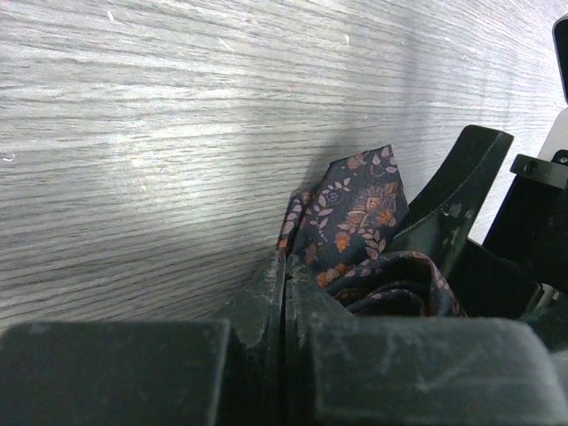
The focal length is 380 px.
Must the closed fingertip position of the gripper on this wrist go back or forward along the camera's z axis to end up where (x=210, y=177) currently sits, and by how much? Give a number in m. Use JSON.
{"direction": "back", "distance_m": 0.025}

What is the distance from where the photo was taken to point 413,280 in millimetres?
160

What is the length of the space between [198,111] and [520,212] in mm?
146

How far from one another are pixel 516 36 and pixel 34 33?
1.066 feet

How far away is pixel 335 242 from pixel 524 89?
0.927ft

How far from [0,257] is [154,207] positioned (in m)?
0.039

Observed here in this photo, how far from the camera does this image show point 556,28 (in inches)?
5.85

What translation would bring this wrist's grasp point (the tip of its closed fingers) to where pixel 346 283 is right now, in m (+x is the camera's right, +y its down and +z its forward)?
(0.026, 0.010, 0.006)

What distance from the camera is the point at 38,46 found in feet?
0.285

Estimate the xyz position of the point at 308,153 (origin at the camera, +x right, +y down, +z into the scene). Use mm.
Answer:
(10, -24, 154)

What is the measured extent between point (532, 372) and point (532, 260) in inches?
5.47

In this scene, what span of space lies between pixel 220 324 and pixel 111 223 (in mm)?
81

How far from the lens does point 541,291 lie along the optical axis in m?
0.143

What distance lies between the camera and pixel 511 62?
0.293 m

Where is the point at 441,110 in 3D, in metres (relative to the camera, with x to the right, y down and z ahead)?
(0.094, -0.061, 0.226)

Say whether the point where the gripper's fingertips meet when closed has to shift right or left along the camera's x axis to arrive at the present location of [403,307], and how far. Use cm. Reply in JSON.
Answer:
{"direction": "right", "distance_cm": 5.0}

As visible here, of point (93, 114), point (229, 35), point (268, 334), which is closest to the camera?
point (268, 334)

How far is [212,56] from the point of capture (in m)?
0.117

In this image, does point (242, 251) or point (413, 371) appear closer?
point (413, 371)

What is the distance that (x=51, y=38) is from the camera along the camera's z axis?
0.088m

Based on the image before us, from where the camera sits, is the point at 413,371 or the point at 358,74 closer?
the point at 413,371

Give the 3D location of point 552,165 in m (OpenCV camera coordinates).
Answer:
(0.112, -0.020, 0.157)

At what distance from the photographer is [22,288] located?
93 mm

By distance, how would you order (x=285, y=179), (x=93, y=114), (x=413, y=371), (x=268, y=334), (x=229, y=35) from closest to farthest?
(x=413, y=371)
(x=268, y=334)
(x=93, y=114)
(x=229, y=35)
(x=285, y=179)

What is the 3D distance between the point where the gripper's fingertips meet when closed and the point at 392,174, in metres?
0.058

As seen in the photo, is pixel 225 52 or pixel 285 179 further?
pixel 285 179

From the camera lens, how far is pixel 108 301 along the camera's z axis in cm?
10.8
